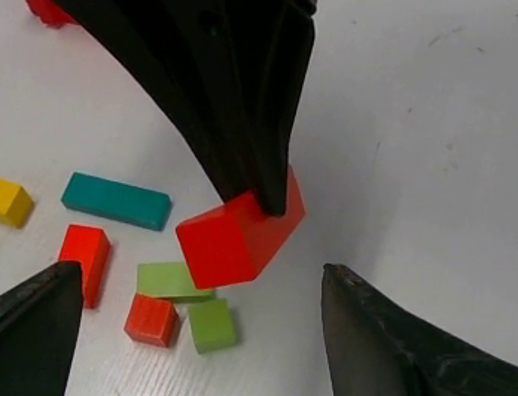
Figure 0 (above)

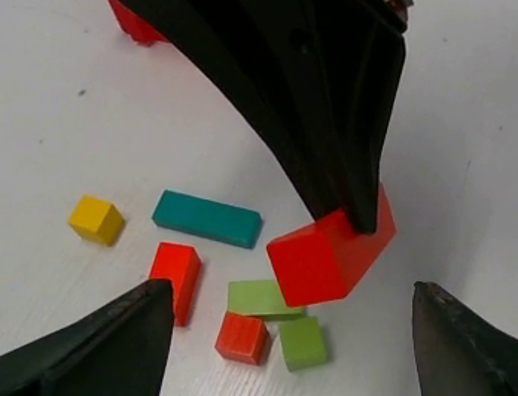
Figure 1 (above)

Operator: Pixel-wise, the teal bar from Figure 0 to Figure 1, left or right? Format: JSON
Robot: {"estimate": "right"}
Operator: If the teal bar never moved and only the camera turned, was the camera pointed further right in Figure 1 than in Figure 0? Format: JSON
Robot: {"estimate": "no"}
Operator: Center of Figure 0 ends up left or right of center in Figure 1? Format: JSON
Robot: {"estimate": "right"}
